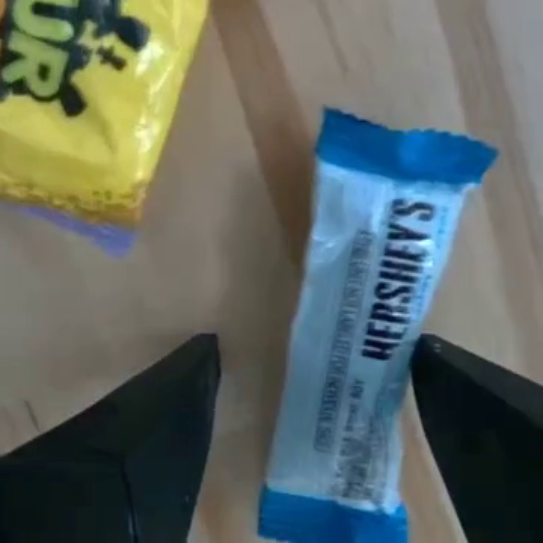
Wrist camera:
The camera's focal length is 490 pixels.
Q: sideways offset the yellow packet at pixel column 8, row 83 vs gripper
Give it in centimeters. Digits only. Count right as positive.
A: -5.2
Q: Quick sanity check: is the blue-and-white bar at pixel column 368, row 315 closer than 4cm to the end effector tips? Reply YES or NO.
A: YES
